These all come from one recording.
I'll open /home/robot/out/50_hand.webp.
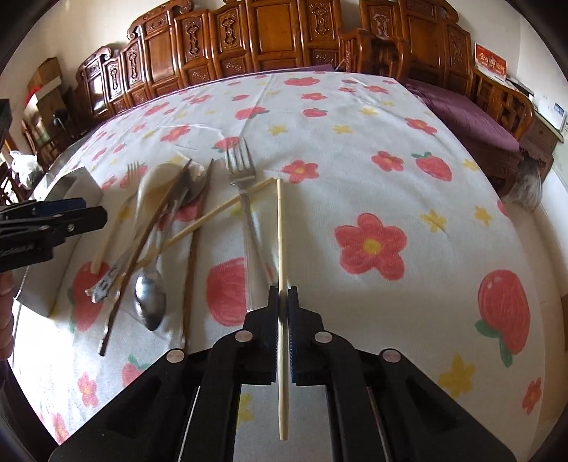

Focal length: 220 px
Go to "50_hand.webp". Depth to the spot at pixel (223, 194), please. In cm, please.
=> roughly 19.5 cm
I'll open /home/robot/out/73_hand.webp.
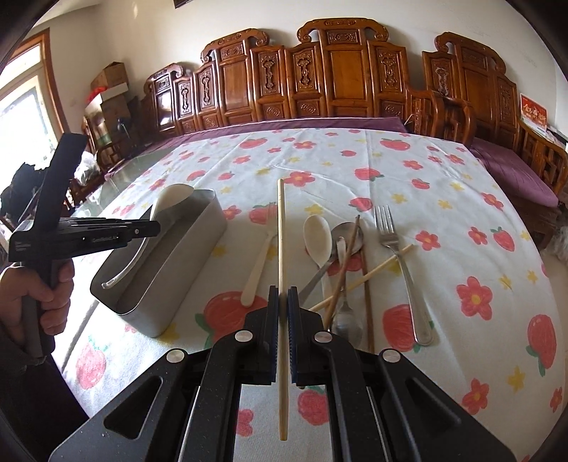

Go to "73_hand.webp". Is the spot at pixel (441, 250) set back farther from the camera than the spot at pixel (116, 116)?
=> no
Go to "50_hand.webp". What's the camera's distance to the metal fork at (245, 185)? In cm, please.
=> roughly 19.7 cm
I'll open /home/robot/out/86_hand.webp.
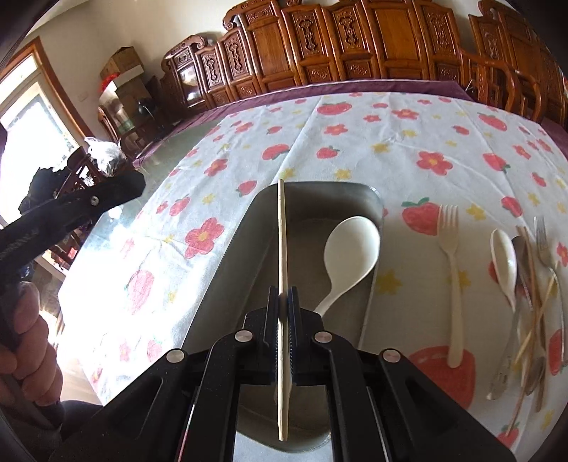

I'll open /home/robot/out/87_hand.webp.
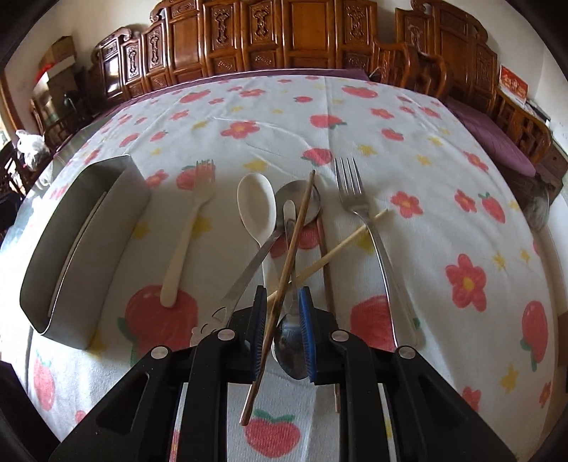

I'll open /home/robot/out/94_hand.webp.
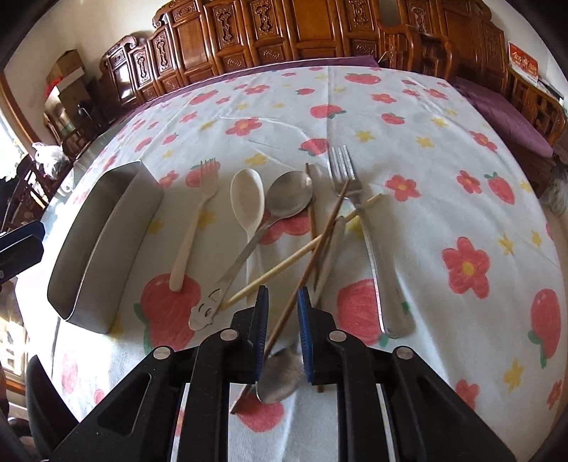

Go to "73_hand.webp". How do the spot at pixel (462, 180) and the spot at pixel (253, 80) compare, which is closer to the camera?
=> the spot at pixel (462, 180)
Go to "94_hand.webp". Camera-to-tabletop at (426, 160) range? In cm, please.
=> roughly 20.1 cm
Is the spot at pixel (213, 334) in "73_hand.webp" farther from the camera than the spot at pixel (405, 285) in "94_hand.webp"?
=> yes
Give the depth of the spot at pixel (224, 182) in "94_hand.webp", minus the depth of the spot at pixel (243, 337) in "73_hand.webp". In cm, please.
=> 16.5 cm
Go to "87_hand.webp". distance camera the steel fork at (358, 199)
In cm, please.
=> roughly 19.4 cm
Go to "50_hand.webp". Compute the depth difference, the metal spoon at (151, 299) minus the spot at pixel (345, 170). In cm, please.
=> roughly -6.8 cm
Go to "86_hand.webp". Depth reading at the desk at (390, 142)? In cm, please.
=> roughly 28.8 cm
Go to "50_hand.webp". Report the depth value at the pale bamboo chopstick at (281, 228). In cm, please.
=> roughly 16.3 cm
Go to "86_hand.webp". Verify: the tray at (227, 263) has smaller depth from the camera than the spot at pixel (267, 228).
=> yes
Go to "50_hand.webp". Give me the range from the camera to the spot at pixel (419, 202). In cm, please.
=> roughly 16.7 cm
